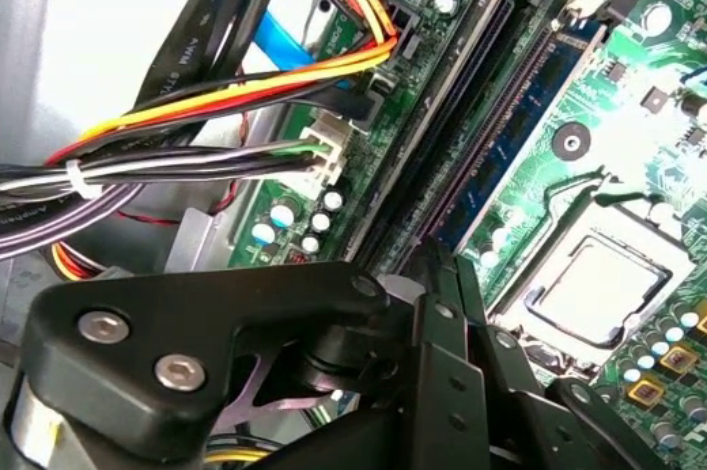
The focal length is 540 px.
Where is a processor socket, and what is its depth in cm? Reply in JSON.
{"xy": [607, 266], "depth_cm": 18.3}
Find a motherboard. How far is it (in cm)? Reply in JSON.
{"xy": [634, 184], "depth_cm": 17.3}
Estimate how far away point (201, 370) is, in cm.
7.5
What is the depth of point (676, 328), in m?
0.19
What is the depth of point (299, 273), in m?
0.11
